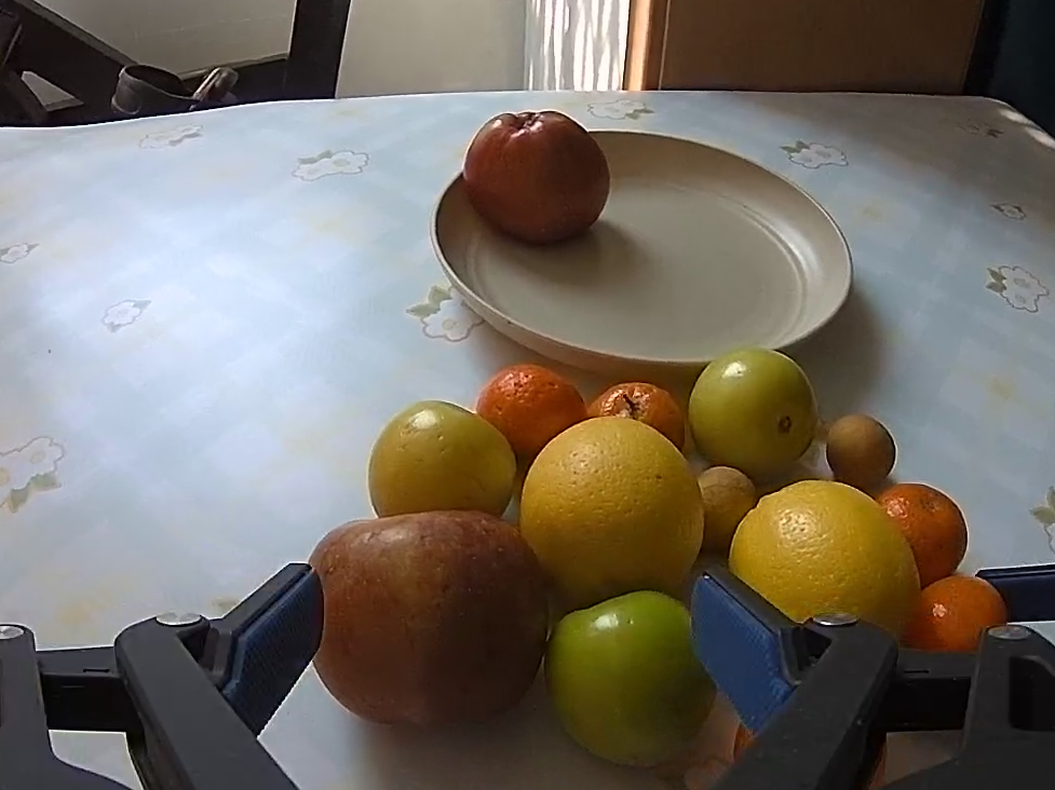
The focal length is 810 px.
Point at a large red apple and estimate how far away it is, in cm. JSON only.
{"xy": [533, 167], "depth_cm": 35.8}
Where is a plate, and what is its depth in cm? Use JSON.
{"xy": [708, 255], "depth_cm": 38.6}
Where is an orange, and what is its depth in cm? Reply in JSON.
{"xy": [924, 514], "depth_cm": 23.8}
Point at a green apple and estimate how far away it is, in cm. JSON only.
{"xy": [630, 689], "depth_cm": 18.9}
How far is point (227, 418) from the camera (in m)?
0.307
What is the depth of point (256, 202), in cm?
42.8
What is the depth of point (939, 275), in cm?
38.9
